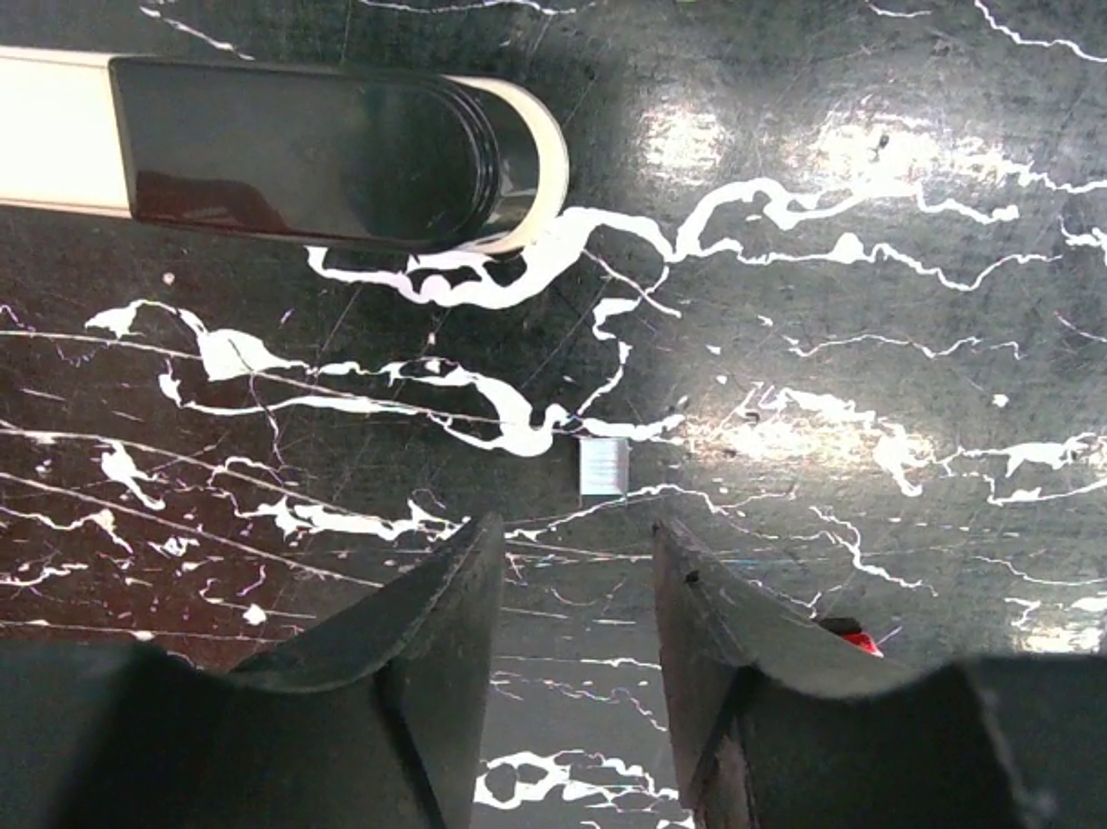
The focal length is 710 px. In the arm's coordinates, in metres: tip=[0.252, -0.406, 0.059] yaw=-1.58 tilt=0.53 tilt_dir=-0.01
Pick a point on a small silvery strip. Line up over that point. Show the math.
Small silvery strip: at (604, 466)
Spot straight below the gripper: (577, 460)
Error right in the image ≈ 0.007 m
Error up in the image ≈ -0.002 m
Image right, in the arm's axes = (cos(yaw), sin(yaw)) = (cos(-1.58), sin(-1.58)) = (-0.009, -1.000)
Image up, in the arm's axes = (-sin(yaw), cos(yaw)) = (1.000, -0.009)
Move = error right × image right + error up × image up = 0.007 × (-0.009, -1.000) + (-0.002) × (1.000, -0.009) = (-0.002, -0.007) m
Target = tip + move = (0.252, -0.406) + (-0.002, -0.007) = (0.250, -0.413) m
Length of the move = √((-0.002)² + (-0.007)²) = 0.007 m
Lined up already (within 0.02 m)? 0.007 < 0.02, so yes
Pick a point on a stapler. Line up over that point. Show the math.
Stapler: at (309, 155)
Spot straight below the gripper: (577, 460)
Error right in the image ≈ -0.042 m
Error up in the image ≈ 0.073 m
Image right, in the arm's axes = (cos(yaw), sin(yaw)) = (cos(-1.58), sin(-1.58)) = (-0.009, -1.000)
Image up, in the arm's axes = (-sin(yaw), cos(yaw)) = (1.000, -0.009)
Move = error right × image right + error up × image up = -0.042 × (-0.009, -1.000) + 0.073 × (1.000, -0.009) = (0.073, 0.041) m
Target = tip + move = (0.252, -0.406) + (0.073, 0.041) = (0.325, -0.365) m
Length of the move = √(0.073² + 0.041²) = 0.084 m
Lined up already (within 0.02 m)? 0.084 ≥ 0.02, so no
